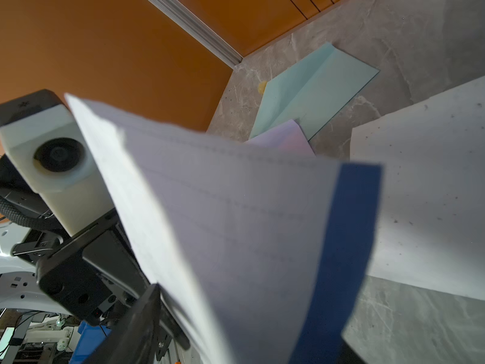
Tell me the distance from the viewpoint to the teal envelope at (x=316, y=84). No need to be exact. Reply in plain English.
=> About 15in.
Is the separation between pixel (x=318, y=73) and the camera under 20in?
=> yep
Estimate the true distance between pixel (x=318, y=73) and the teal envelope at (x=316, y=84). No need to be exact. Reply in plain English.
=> They're about 1in apart.
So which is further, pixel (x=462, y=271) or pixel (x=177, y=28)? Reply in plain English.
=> Looks like pixel (x=177, y=28).
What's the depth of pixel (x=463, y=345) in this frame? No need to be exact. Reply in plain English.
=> About 6in.
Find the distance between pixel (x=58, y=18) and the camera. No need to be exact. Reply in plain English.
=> Somewhere near 21in.
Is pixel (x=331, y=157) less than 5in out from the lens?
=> nope
